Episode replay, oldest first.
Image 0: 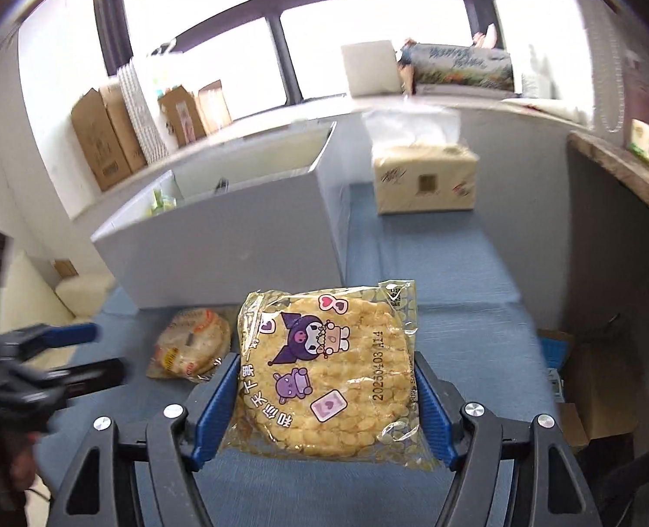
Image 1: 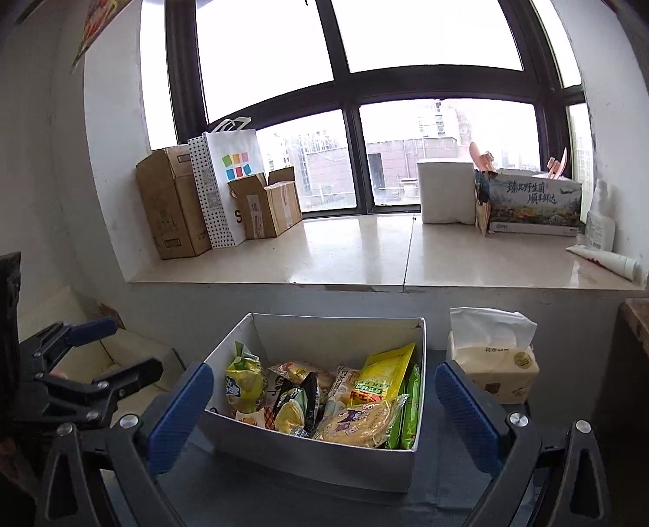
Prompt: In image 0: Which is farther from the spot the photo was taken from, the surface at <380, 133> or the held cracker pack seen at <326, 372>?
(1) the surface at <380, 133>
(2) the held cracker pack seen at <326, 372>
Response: (1)

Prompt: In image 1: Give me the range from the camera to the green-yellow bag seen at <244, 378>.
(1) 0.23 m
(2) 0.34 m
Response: (2)

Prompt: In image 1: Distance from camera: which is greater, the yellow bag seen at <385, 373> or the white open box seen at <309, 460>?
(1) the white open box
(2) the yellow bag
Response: (2)

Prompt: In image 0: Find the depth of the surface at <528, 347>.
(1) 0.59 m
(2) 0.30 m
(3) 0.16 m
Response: (3)

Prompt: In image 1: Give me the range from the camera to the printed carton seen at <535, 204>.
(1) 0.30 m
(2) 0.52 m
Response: (2)

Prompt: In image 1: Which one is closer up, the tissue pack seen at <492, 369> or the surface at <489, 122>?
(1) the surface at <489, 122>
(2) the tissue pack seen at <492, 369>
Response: (2)

